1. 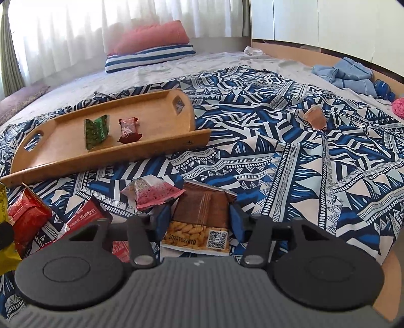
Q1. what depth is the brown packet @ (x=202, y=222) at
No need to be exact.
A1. 0.13 meters

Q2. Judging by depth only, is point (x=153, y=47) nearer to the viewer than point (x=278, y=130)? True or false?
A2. false

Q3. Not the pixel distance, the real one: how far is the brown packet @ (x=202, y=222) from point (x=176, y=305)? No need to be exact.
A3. 0.09 meters

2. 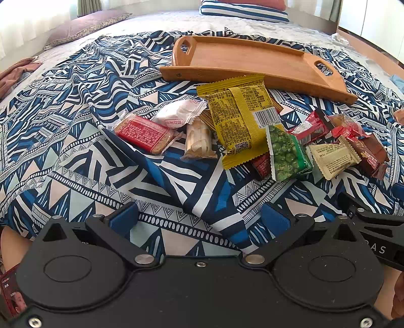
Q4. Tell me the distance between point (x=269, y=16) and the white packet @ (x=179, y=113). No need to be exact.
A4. 1.35 meters

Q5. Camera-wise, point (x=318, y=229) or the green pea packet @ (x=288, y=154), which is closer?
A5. point (x=318, y=229)

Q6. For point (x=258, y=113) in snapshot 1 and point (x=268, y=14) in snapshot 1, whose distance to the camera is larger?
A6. point (x=268, y=14) in snapshot 1

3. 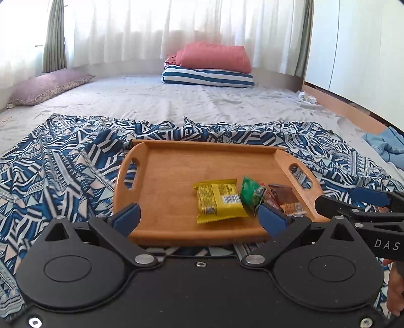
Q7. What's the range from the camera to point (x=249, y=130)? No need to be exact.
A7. 0.52 meters

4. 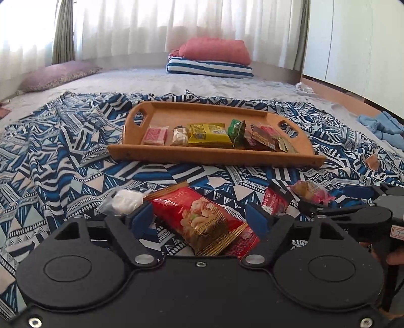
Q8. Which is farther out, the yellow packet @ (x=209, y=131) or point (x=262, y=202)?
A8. the yellow packet @ (x=209, y=131)

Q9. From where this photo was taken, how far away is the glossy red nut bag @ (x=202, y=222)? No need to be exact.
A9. 0.15 meters

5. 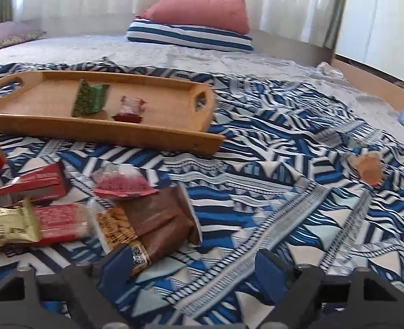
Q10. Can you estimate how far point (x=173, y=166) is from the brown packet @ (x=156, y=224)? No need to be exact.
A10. 0.11 meters

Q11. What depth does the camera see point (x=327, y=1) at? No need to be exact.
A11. 1.48 meters

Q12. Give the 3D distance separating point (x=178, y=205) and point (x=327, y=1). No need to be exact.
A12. 1.94 meters

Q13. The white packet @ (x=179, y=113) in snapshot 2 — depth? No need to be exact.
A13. 0.19 meters

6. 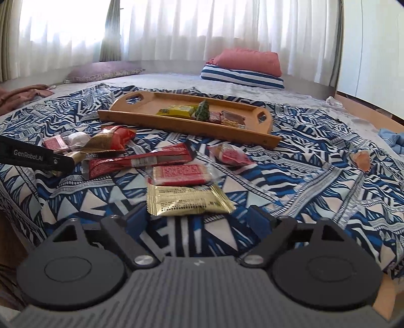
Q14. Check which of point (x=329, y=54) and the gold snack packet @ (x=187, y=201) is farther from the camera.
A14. point (x=329, y=54)

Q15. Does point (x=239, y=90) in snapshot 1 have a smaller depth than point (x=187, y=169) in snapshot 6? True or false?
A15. false

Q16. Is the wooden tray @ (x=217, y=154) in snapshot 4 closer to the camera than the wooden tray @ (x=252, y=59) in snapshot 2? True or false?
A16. true

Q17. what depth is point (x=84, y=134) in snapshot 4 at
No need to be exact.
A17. 0.31 meters

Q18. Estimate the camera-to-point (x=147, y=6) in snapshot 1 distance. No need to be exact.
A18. 1.17 meters

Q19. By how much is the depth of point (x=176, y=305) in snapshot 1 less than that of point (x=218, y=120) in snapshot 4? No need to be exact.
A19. 0.41 meters

